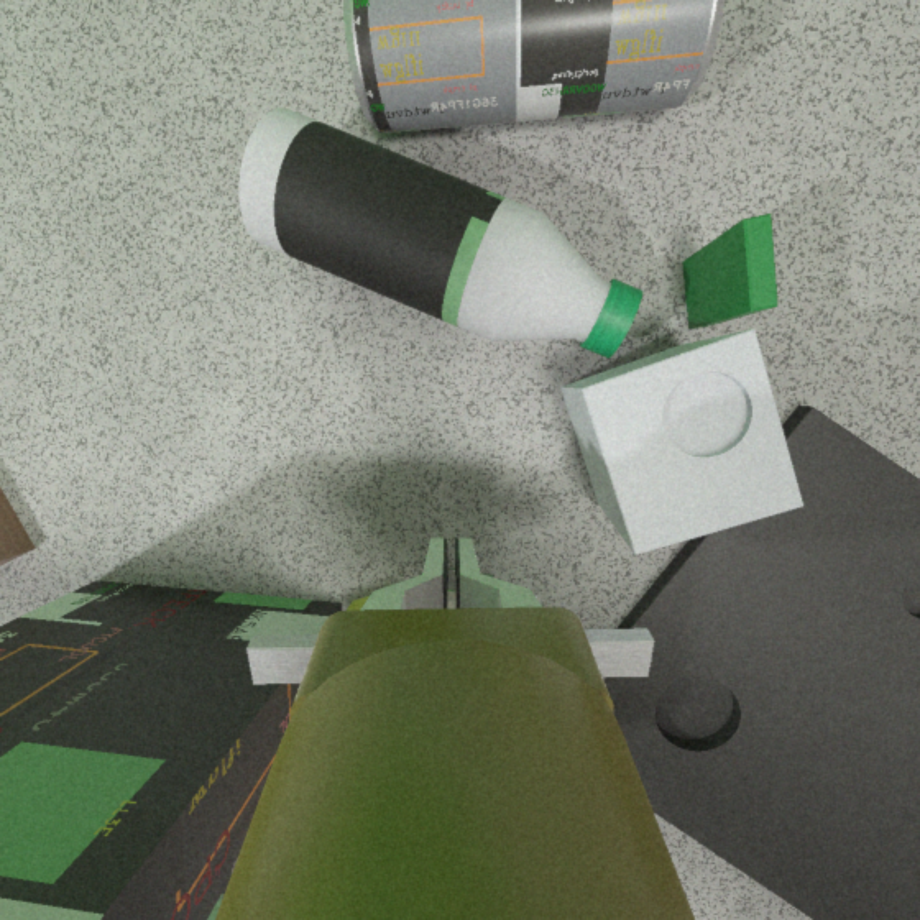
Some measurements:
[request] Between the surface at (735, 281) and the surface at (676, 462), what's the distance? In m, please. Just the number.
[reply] 0.071
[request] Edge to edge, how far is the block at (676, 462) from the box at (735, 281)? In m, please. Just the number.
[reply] 0.008
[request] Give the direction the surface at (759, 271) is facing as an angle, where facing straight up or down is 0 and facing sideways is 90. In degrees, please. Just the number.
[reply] 1
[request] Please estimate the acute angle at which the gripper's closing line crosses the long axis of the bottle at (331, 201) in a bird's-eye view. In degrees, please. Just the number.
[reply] 23
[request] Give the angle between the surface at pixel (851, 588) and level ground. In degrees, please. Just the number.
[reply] 0
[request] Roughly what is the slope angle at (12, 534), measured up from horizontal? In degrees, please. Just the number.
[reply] 90
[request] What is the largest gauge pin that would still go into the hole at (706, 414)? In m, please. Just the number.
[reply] 0.029
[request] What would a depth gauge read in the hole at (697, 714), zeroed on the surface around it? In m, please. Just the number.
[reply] 0.009
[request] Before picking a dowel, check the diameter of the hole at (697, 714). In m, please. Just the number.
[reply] 0.042
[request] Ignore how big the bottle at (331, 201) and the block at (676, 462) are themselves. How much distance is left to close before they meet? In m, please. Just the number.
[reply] 0.006
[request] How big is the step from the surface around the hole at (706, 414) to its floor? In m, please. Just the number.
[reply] 0.004
